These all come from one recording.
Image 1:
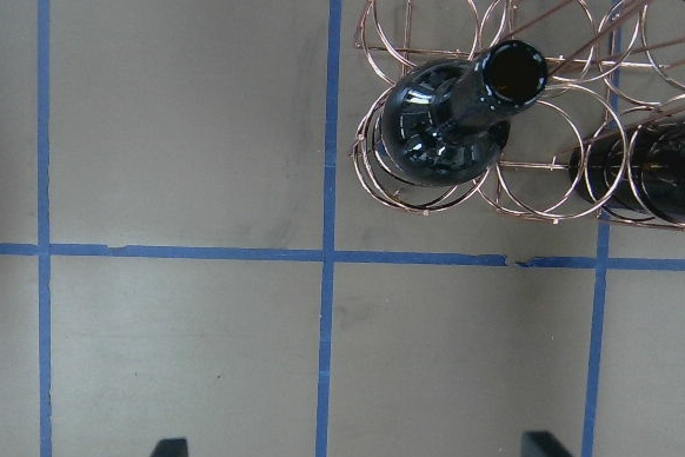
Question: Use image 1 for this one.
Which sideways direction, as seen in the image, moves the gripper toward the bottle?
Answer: right

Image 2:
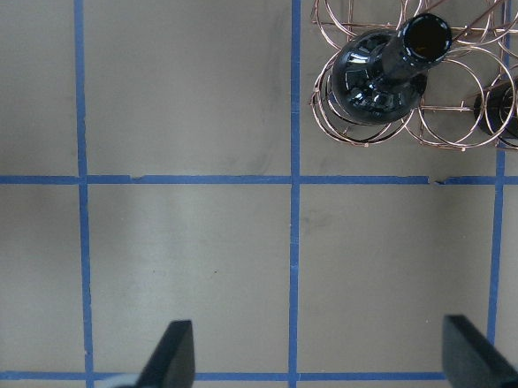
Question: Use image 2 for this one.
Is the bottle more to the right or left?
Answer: right

